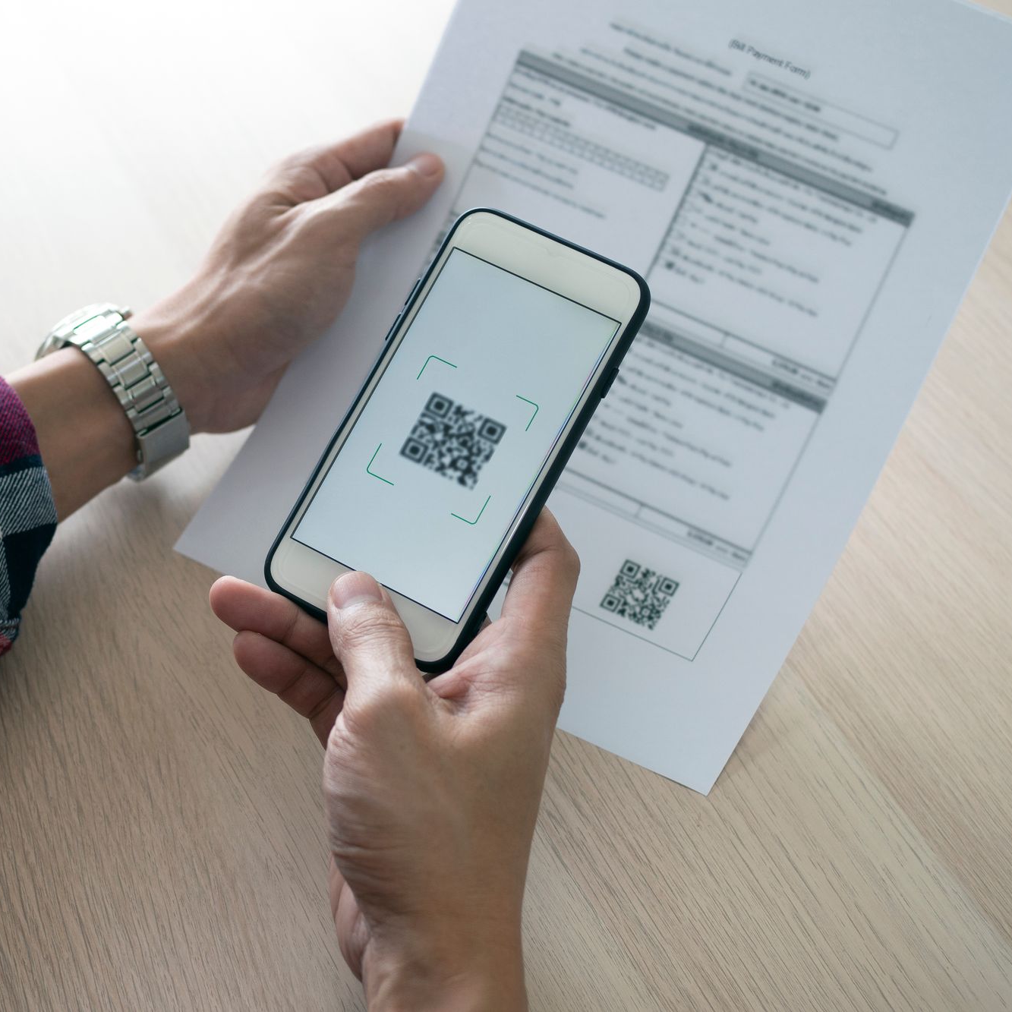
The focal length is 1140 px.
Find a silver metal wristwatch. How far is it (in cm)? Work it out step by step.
Pixel: (126, 380)
Endpoints: (80, 309), (178, 455)
Apparent size = √((178 - 80)² + (455 - 309)²) = 176 px
Real size ≈ 6.3 cm
Depth = focal length × real size / apparent size = 1140 × 6.3 / 176 = 40.8 cm
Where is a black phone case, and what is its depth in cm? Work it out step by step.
Pixel: (545, 480)
Endpoints: (322, 617), (595, 253)
Apparent size = √((595 - 322)² + (617 - 253)²) = 455 px
Real size ≈ 14.2 cm
Depth = focal length × real size / apparent size = 1140 × 14.2 / 455 = 35.6 cm
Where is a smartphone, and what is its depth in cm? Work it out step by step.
Pixel: (460, 427)
Endpoints: (323, 619), (569, 245)
Apparent size = √((569 - 323)² + (619 - 245)²) = 448 px
Real size ≈ 14.3 cm
Depth = focal length × real size / apparent size = 1140 × 14.3 / 448 = 36.4 cm
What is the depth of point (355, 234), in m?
0.41
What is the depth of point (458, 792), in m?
0.31
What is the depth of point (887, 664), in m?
0.38
